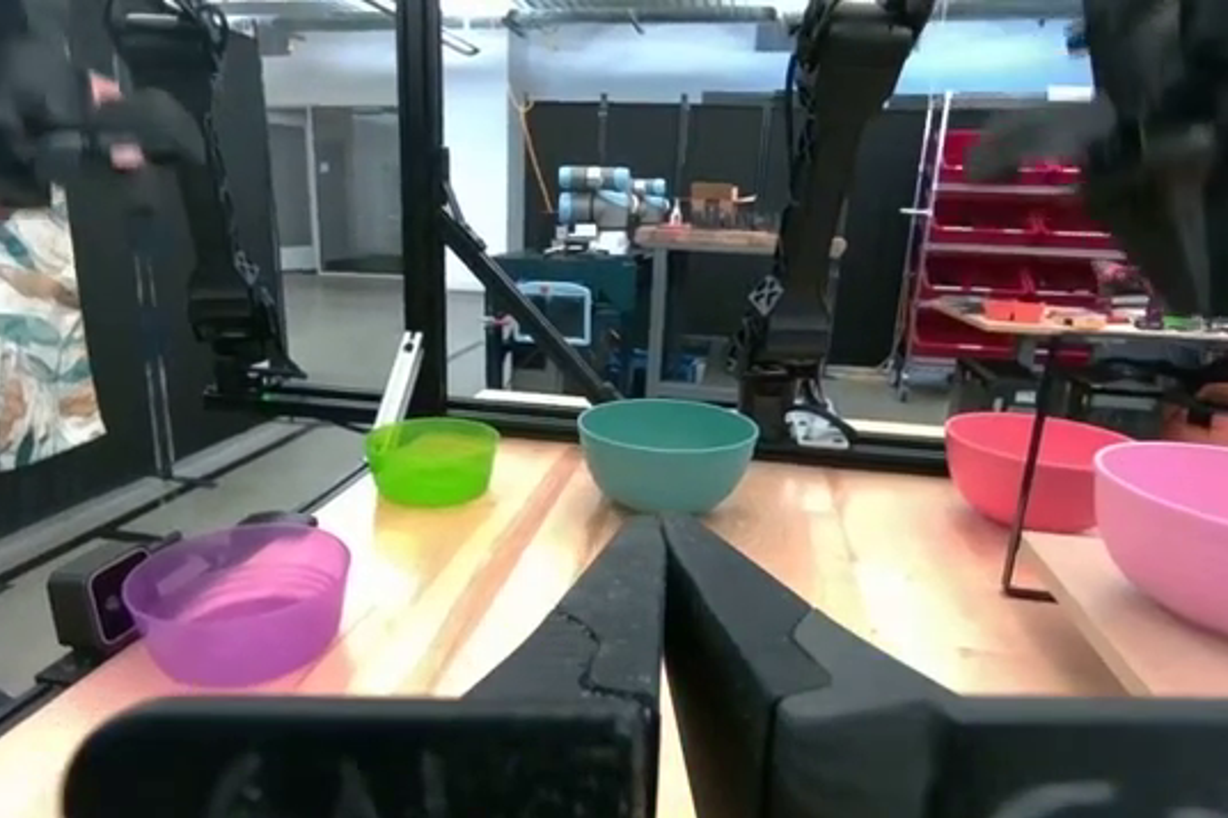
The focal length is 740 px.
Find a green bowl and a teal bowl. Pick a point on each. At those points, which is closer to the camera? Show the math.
Green bowl: pixel (431, 454), depth ≈ 64.7 cm
Teal bowl: pixel (693, 473), depth ≈ 56.6 cm
Comparison: 56.6 < 64.7
Closer to the camera: teal bowl
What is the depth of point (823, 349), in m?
0.698
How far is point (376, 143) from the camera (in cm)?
419.0
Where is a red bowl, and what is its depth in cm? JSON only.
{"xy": [1059, 484], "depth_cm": 54.3}
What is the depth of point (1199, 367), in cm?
279.5
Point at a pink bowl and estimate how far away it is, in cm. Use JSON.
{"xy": [1176, 516], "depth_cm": 34.6}
